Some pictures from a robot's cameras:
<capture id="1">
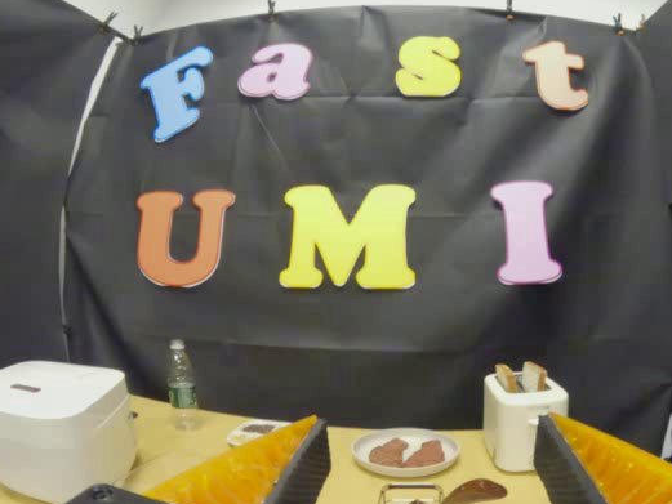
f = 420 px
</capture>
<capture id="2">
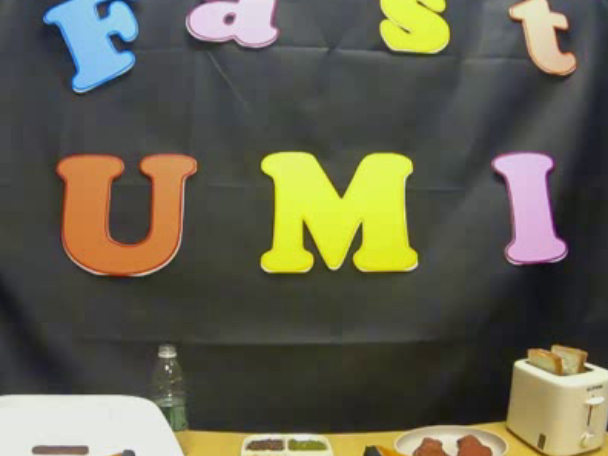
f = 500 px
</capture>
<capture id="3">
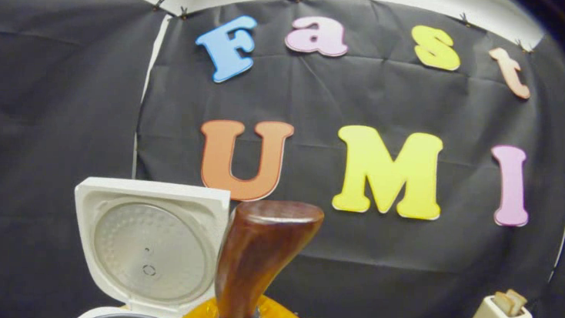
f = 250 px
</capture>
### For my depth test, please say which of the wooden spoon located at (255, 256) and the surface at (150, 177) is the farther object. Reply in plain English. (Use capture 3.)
The surface at (150, 177) lies farther out.

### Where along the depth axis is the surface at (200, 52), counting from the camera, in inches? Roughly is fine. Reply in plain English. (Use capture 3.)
Around 38 inches.

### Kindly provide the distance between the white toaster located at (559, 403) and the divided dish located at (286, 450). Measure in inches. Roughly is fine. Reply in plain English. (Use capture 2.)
18 inches

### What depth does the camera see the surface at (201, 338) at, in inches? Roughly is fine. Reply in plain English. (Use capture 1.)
Depth: 43 inches.

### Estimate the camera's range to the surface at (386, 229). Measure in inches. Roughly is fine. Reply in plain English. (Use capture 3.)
27 inches, roughly.

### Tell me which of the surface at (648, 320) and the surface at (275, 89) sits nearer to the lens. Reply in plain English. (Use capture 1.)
Looks like the surface at (648, 320).

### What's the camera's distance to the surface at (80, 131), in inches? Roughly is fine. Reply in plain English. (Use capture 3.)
About 26 inches.

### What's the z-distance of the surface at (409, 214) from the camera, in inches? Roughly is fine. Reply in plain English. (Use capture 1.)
Roughly 42 inches from the viewpoint.

